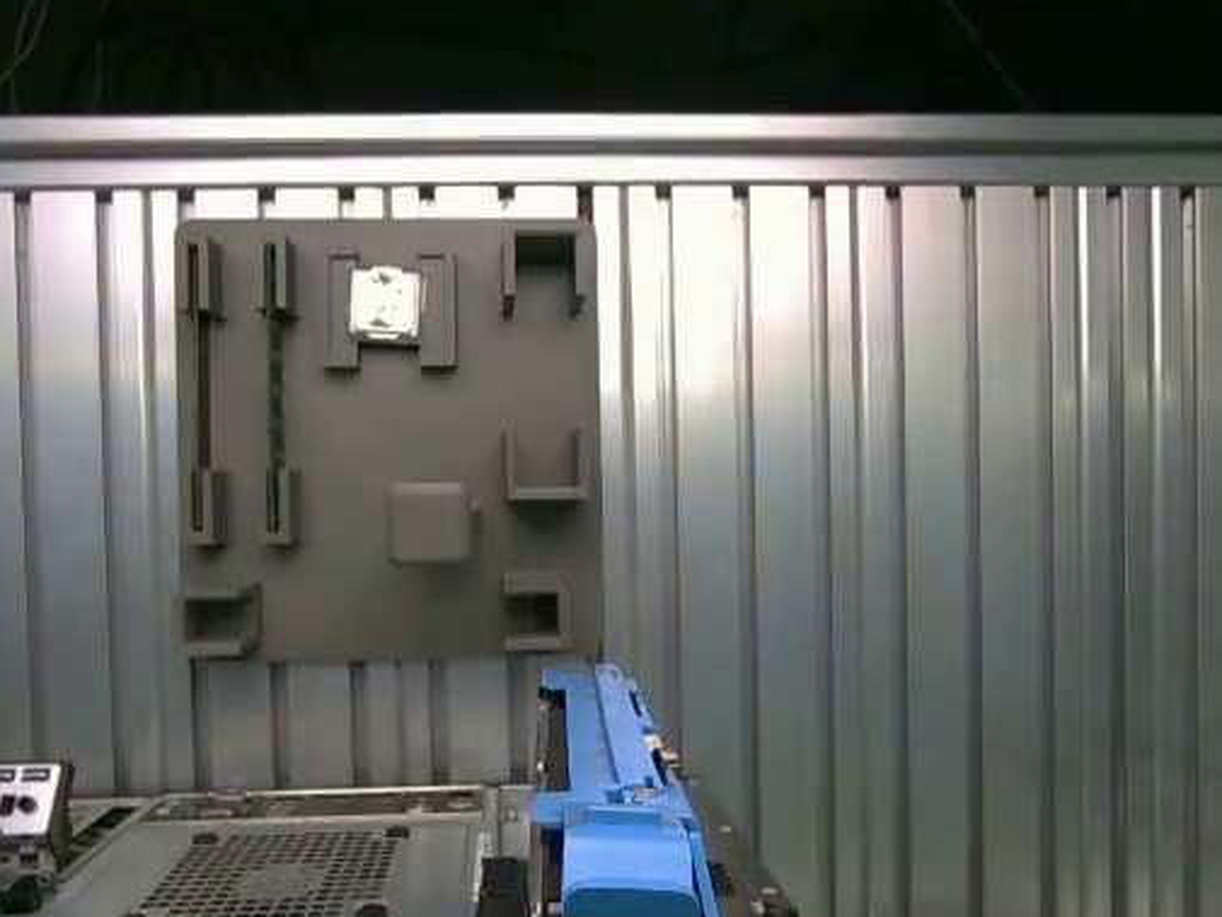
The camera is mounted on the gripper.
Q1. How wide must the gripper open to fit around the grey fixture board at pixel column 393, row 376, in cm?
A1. 20.1 cm

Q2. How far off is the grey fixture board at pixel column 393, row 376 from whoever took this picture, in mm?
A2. 468 mm

